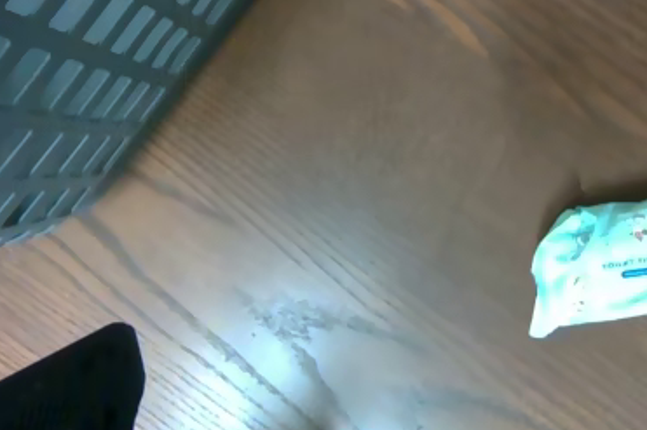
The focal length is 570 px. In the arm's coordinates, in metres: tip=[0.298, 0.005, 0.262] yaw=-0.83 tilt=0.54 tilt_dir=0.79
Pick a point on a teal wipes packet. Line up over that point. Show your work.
Teal wipes packet: pixel (639, 258)
Going straight down, the gripper lands at: (416, 246)
Gap right in the image: about 0.133 m
Gap up in the image: about -0.004 m
Image right, in the arm's axes = (cos(yaw), sin(yaw)) = (cos(-0.83), sin(-0.83)) = (0.675, -0.738)
Image up, in the arm's axes = (-sin(yaw), cos(yaw)) = (0.738, 0.675)
Move = gap right * image right + gap up * image up = 0.133 * (0.675, -0.738) + (-0.004) * (0.738, 0.675) = (0.087, -0.101) m
Goal = tip + move = (0.298, 0.005) + (0.087, -0.101) = (0.385, -0.096) m
Distance to move = sqrt(0.087^2 + (-0.101)^2) = 0.133 m
Lined up before moving (within 0.02 m)? 0.133 >= 0.02, so no
